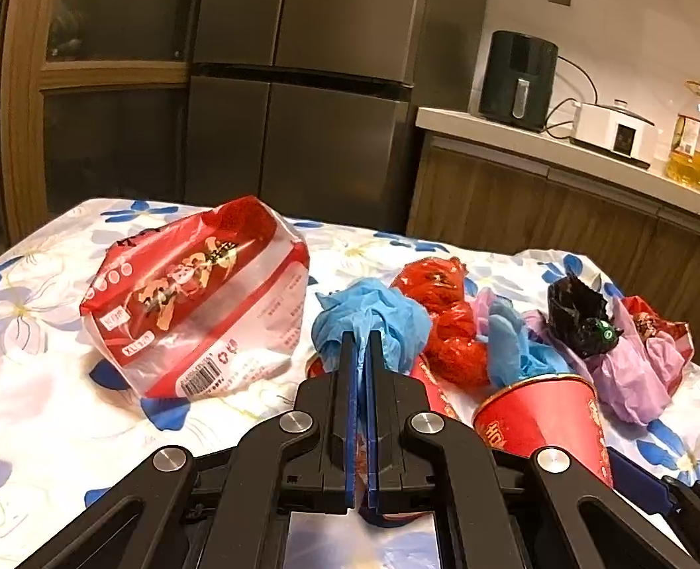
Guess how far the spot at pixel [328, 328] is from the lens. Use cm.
approx. 14.0 cm
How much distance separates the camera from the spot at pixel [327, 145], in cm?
approx. 92.0 cm
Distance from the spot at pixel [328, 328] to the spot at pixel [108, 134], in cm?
approx. 119.1 cm
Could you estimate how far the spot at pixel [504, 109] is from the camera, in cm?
approx. 104.5 cm
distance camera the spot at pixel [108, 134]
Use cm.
approx. 98.3 cm
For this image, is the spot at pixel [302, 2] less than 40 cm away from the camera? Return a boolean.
false
